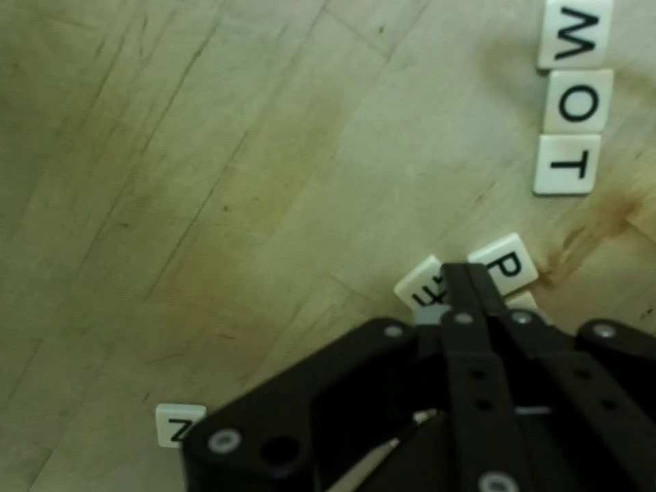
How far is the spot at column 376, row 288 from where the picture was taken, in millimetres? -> 175
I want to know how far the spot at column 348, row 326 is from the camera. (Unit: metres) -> 0.182
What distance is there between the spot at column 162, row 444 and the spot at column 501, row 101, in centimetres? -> 17.8
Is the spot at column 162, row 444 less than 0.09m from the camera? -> no
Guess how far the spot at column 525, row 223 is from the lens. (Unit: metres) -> 0.163
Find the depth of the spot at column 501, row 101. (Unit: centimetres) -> 14.8
